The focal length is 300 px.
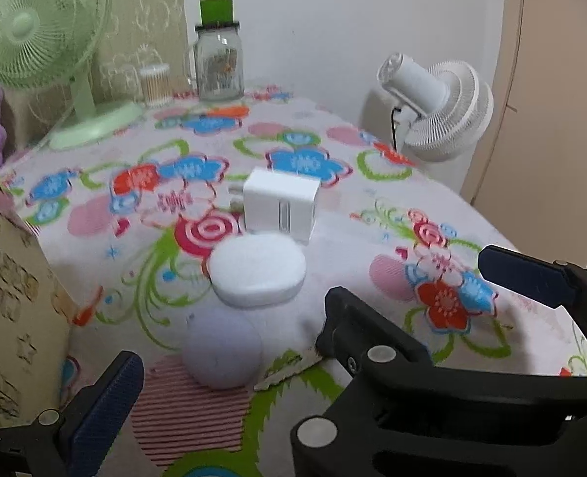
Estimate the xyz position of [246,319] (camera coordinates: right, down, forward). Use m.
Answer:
(-0.024, 0.041, 0.149)

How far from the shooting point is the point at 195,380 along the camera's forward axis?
126mm

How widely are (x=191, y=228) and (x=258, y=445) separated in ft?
0.50

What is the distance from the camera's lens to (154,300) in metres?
0.16

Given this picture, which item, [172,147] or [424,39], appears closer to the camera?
[172,147]

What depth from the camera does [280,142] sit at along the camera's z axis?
328 millimetres

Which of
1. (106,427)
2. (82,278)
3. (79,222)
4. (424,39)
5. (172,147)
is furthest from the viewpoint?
(424,39)

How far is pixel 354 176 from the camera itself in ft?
0.90

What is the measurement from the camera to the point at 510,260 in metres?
0.12

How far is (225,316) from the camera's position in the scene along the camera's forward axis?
14.5 cm

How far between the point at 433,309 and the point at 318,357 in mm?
79

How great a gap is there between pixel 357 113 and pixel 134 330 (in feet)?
2.56

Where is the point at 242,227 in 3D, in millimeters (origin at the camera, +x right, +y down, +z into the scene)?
(-36, -8, 211)

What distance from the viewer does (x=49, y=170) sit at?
29.6cm

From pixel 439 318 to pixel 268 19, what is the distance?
63.4 cm

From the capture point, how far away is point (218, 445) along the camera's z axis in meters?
0.10

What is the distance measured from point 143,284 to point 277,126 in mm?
272

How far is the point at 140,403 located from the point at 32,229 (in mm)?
214

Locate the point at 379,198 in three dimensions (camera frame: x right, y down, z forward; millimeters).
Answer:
(74, -35, 251)

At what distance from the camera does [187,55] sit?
495mm

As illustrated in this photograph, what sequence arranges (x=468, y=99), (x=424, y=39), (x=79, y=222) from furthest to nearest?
(x=424, y=39)
(x=468, y=99)
(x=79, y=222)

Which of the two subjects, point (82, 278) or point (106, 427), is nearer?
point (106, 427)

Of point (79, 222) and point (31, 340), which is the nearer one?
point (31, 340)
